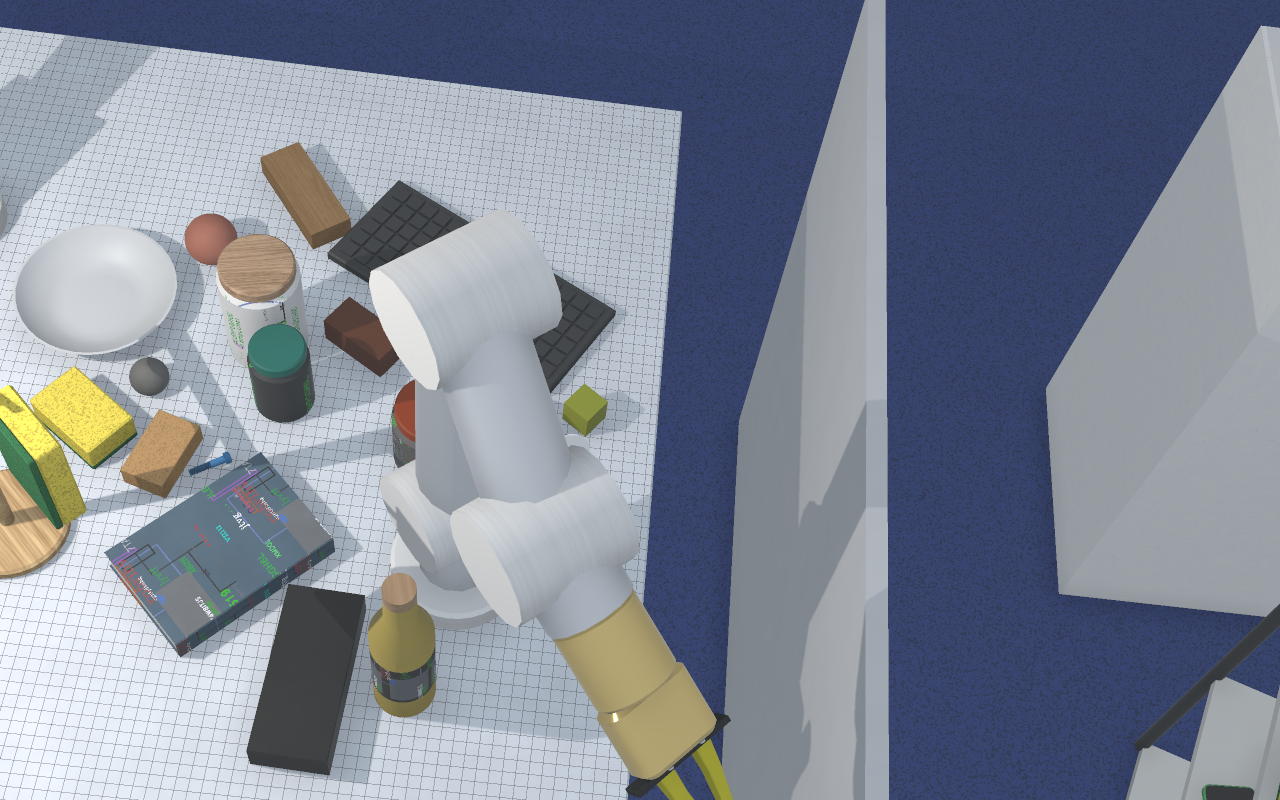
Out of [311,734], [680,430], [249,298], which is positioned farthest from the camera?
[680,430]

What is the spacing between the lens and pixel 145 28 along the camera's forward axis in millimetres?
2956

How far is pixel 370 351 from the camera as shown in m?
1.760

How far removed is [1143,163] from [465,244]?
2113 millimetres

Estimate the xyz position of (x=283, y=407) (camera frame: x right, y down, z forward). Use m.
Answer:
(-0.368, 0.008, 1.712)

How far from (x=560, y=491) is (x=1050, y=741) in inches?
56.20

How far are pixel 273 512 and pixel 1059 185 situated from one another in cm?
180.4

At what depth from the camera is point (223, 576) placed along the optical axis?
1.616 metres

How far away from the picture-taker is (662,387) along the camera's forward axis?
8.780 feet

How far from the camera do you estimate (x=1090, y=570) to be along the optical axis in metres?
2.475

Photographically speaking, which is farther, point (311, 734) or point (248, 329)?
point (248, 329)

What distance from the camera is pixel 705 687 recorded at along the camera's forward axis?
7.934 feet

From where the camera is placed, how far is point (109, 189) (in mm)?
1877

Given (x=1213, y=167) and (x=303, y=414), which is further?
(x=1213, y=167)

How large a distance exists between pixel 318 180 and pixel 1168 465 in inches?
45.70

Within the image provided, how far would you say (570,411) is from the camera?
1.756 m

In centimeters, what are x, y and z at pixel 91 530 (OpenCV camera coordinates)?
(-54.9, 13.1, 166.0)
